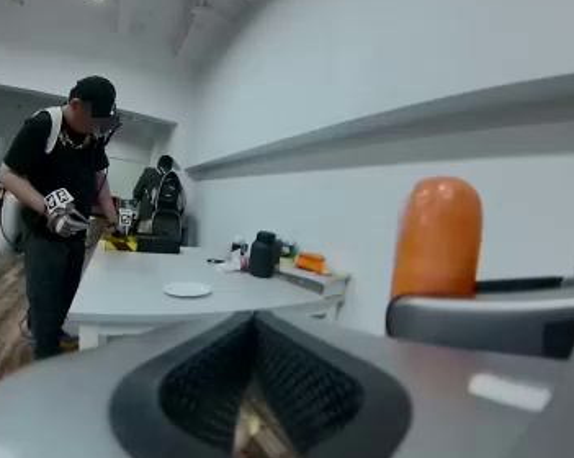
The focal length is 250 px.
How far back from the lens is the spot at pixel (118, 62)? -> 2.21 meters
Out of the carrot near (439, 237) and the white plate near (190, 290), which is closer in? -> the carrot
I'd like the distance from the camera to the spot at pixel (130, 133). -> 4.20 meters
From this vantage point, how far off is the spot at pixel (404, 306)? -> 0.11 meters
So how far is the carrot near (439, 237) from the white plate near (190, 290)? -> 0.82 meters
Where along the depth axis is the spot at pixel (322, 215), counting from the camera? -> 1.24 meters
does the spot at pixel (102, 247) exceed 0.65 meters in distance from the camera -> yes
